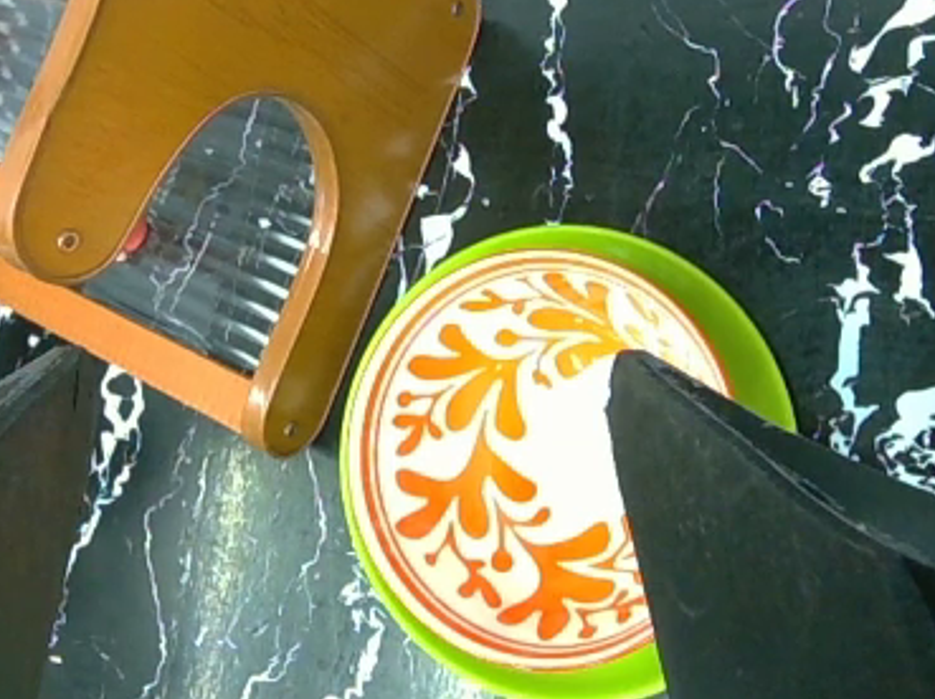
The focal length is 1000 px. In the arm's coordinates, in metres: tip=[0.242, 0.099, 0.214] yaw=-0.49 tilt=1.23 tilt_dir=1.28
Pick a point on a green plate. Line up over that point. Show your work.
Green plate: pixel (731, 322)
Going straight down, the gripper lands at: (667, 466)
Gap right in the image ≈ 0.027 m
Gap up in the image ≈ 0.039 m
Image right, in the arm's axes = (cos(yaw), sin(yaw)) = (cos(-0.49), sin(-0.49)) = (0.882, -0.471)
Image up, in the arm's axes = (-sin(yaw), cos(yaw)) = (0.471, 0.882)
Move = gap right · image right + gap up · image up = 0.027 · (0.882, -0.471) + 0.039 · (0.471, 0.882) = (0.042, 0.022) m
Goal = tip + move = (0.242, 0.099) + (0.042, 0.022) = (0.284, 0.121) m
Distance to move = √(0.042² + 0.022²) = 0.047 m
Lined up before the move (within 0.02 m)? 0.047 ≥ 0.02, so no
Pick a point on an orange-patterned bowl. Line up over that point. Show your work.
Orange-patterned bowl: pixel (477, 469)
Going straight down, the gripper lands at: (667, 466)
Gap right in the image ≈ -0.055 m
Gap up in the image ≈ 0.000 m
Image right, in the arm's axes = (cos(yaw), sin(yaw)) = (cos(-0.49), sin(-0.49)) = (0.882, -0.471)
Image up, in the arm's axes = (-sin(yaw), cos(yaw)) = (0.471, 0.882)
Move = gap right · image right + gap up · image up = -0.055 · (0.882, -0.471) + 0.000 · (0.471, 0.882) = (-0.049, 0.026) m
Goal = tip + move = (0.242, 0.099) + (-0.049, 0.026) = (0.193, 0.125) m
Distance to move = √((-0.049)² + 0.026²) = 0.055 m
Lined up before the move (within 0.02 m)? 0.055 ≥ 0.02, so no
